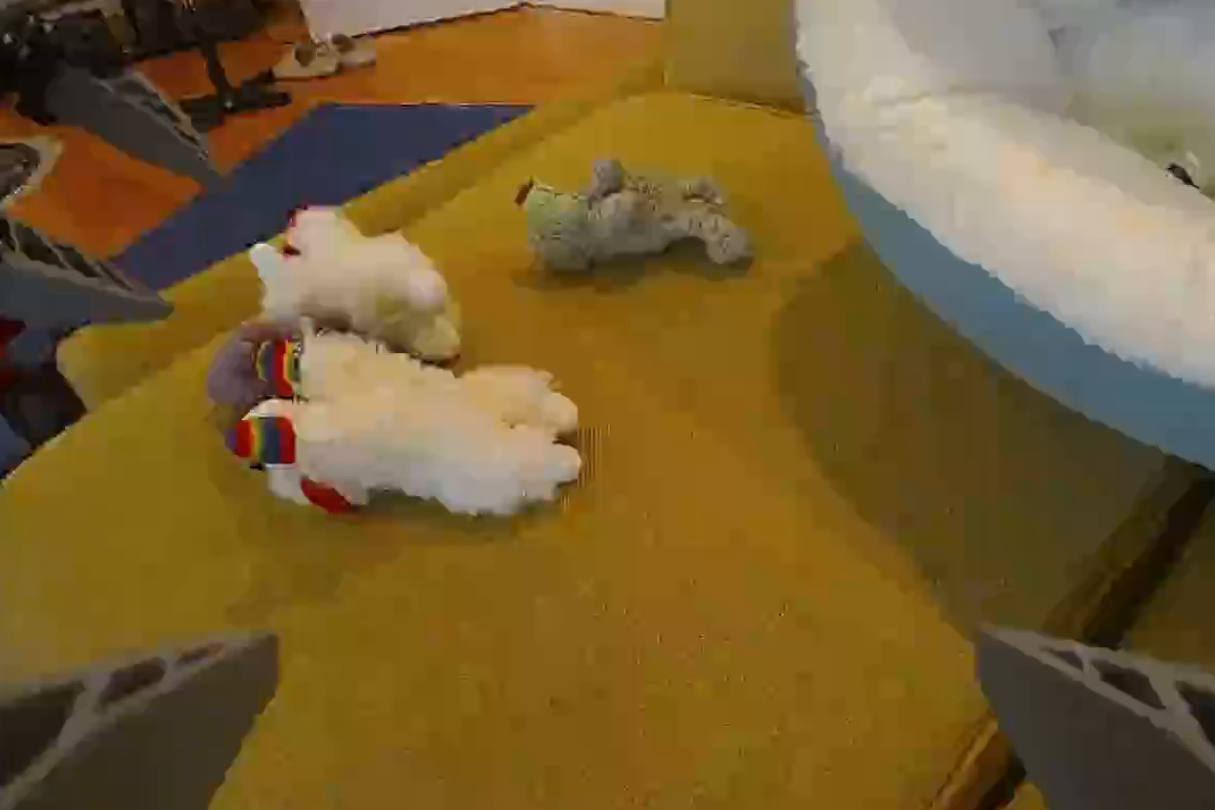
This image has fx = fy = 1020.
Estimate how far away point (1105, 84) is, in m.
0.517
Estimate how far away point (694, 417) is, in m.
0.514
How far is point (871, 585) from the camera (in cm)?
42.7
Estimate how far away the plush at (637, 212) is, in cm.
62.1
